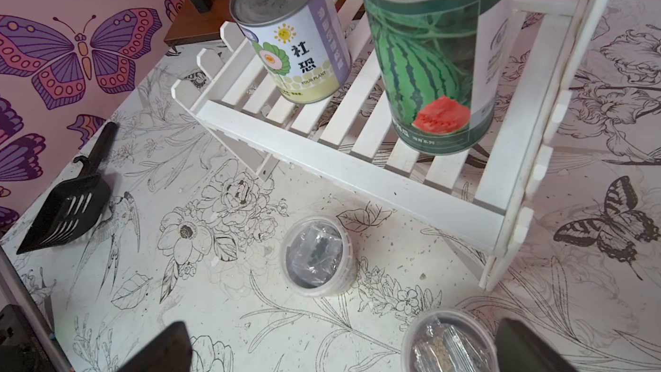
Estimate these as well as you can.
To center the can at (281, 5) on the gripper's axis, what sideways and vertical motion is required?
Options: 0.047 m to the left; 0.078 m up | 0.047 m to the right; 0.078 m up | 0.047 m to the left; 0.078 m down | 0.047 m to the right; 0.078 m down
=> 0.047 m to the left; 0.078 m up
The can at (281, 5): how far in front of the fingers, along the direction the hand points?
Options: 0.393 m | 0.186 m
=> 0.186 m
